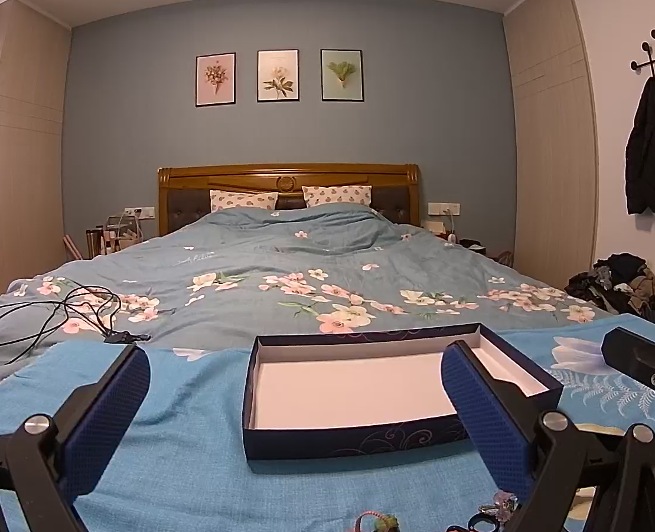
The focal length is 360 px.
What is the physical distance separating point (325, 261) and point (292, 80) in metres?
1.603

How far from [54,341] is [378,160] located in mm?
2236

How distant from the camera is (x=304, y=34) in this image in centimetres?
219.6

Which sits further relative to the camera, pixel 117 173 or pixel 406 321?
pixel 117 173

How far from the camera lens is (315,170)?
7.654ft

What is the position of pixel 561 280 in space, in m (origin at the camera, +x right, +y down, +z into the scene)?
(1.532, 0.118, 2.012)

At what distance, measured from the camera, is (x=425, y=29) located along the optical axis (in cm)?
223.3

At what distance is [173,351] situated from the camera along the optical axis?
0.425 metres

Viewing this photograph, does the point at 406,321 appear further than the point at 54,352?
Yes

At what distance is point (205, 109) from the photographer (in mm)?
2265

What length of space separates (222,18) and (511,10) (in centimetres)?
226.0

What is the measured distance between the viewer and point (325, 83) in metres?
2.284

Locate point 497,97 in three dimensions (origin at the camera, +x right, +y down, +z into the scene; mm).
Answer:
(1341, -1263, 2363)

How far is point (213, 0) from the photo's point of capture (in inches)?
81.89

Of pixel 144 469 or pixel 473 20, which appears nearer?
pixel 144 469

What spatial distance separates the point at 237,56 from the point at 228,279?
2.002 meters

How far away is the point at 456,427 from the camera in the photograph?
0.267 metres
